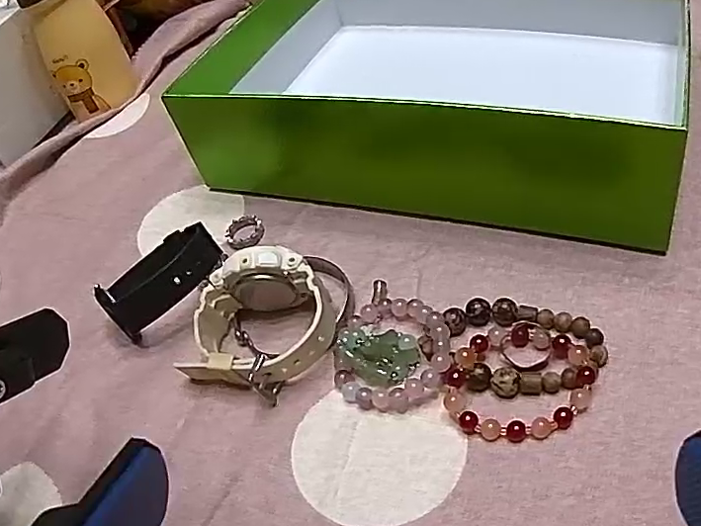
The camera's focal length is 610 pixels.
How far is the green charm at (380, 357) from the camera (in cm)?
26.4
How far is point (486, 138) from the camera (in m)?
0.261
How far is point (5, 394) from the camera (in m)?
0.126
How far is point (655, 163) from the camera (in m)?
0.239
